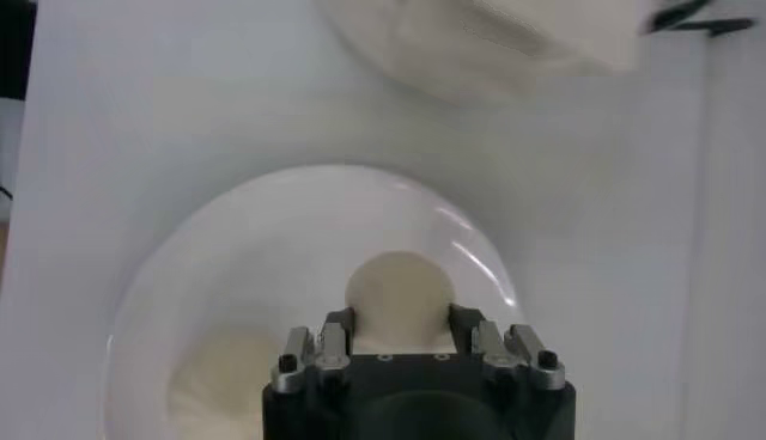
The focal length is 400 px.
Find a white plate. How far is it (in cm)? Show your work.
Pixel: (254, 266)
Edges: (111, 343), (470, 223)
Span in the image = sqrt((470 - 111)^2 + (343 - 223)^2) = 379 px
Actual span: about 25.6 cm
Depth = focal length * actual span / span in the image = 400 * 25.6 / 379 = 27.0 cm
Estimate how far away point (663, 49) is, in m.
0.37
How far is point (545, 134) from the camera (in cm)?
33.9
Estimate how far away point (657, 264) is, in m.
0.37
